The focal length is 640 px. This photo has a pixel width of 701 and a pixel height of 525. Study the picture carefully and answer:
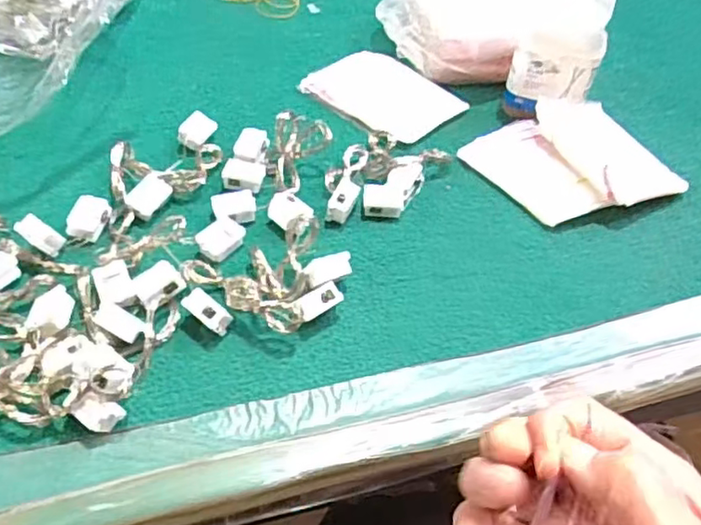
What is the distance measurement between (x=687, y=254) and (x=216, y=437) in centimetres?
33.4

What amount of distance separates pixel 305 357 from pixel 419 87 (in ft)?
0.896

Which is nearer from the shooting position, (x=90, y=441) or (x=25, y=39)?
(x=90, y=441)

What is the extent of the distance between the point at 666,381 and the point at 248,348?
24.4cm

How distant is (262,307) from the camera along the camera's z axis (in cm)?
36.3

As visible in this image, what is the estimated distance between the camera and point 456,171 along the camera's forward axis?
1.572ft

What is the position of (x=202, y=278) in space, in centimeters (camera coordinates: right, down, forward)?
(-9.0, 0.9, 39.1)

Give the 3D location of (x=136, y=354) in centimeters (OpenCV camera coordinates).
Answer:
(-12.0, 5.2, 36.0)

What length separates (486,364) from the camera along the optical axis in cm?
37.3

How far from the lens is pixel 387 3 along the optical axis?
58.1 centimetres

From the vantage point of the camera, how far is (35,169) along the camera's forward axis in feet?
1.521

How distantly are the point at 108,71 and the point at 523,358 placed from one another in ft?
1.337

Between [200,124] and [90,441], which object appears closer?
[90,441]

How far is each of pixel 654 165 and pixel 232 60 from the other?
0.358 meters

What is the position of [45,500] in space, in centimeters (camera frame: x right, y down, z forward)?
(-14.9, 11.6, 31.4)

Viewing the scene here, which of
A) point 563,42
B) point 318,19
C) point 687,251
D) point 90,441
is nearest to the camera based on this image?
point 90,441

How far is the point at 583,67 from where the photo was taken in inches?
18.94

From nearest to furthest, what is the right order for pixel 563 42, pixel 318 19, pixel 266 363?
pixel 266 363 → pixel 563 42 → pixel 318 19

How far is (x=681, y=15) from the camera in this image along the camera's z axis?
0.651 m

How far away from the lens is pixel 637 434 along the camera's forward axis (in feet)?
0.789

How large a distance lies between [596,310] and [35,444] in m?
0.331

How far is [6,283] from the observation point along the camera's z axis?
38.5cm

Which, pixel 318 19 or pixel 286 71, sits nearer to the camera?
pixel 286 71
